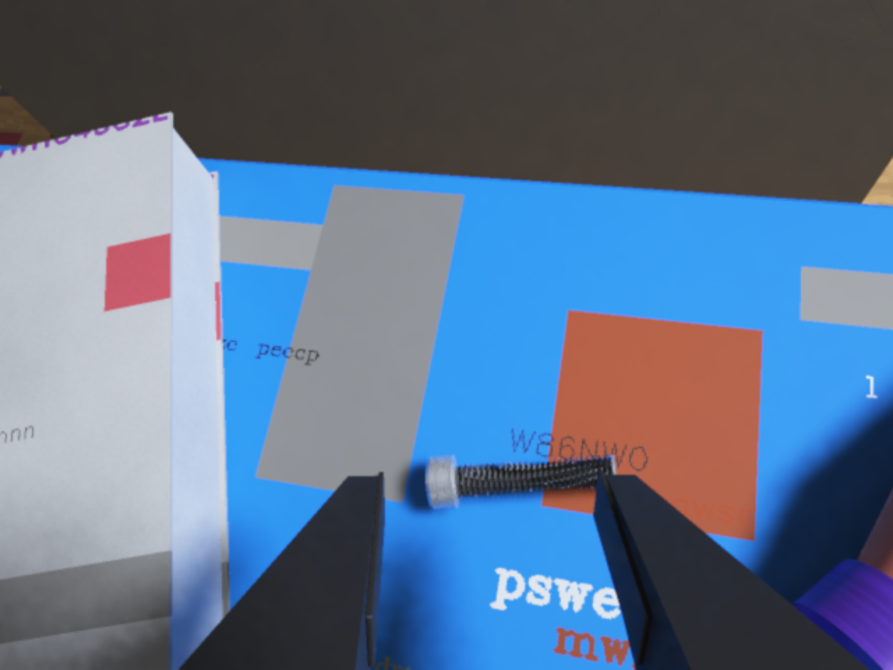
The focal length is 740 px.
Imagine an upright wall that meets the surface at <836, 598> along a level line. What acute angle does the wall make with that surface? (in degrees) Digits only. 33
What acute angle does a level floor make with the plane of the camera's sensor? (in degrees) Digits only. 23
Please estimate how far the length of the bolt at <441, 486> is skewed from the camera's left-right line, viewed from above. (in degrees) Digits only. 2
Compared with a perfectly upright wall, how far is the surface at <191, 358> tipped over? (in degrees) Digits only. 0
